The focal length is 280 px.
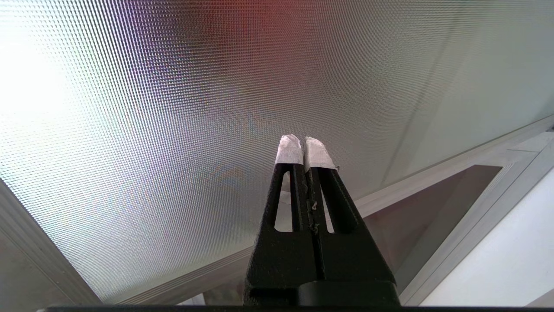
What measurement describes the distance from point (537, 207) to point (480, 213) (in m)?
0.078

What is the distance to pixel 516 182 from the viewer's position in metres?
0.447

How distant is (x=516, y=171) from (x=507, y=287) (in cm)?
22.5

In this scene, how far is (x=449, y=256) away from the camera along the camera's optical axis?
600 mm

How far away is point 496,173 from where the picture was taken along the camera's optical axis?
1.462ft

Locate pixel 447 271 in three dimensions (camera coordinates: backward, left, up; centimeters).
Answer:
(-64.6, -39.3, -26.7)

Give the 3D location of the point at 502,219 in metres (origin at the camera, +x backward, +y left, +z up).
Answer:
(-0.504, -0.408, -0.113)

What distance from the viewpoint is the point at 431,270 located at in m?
0.656

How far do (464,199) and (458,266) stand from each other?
225 mm

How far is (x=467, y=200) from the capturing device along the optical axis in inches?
19.07

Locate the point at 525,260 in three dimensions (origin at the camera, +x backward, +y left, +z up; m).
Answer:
(-0.464, -0.413, -0.173)

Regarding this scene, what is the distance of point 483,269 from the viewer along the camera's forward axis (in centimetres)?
55.1

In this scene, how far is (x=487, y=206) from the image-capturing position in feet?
1.596

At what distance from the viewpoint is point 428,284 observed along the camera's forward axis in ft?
2.277

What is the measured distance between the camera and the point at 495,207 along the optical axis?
0.486 metres
